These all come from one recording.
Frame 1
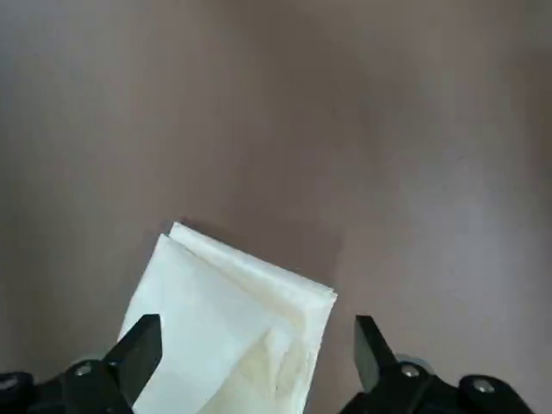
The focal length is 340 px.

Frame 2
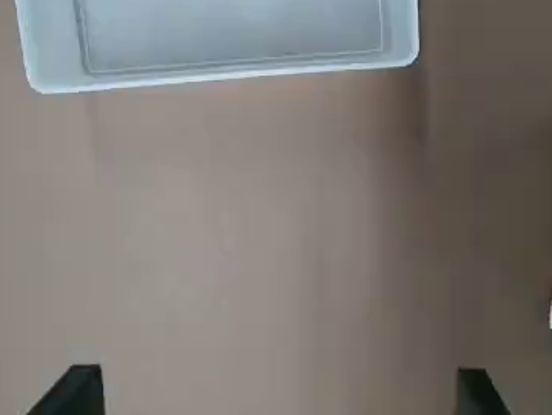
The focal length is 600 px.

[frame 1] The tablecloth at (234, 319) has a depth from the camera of 33 centimetres.
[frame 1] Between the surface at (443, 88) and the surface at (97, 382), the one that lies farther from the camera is the surface at (443, 88).
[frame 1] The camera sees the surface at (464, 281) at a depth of 40 centimetres.
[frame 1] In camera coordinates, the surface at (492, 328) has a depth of 41 centimetres.
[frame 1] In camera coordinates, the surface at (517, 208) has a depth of 41 centimetres.
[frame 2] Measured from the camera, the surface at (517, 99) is 58 centimetres away.
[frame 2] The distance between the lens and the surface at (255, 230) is 62 centimetres.
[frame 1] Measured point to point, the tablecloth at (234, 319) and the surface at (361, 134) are 24 centimetres apart.
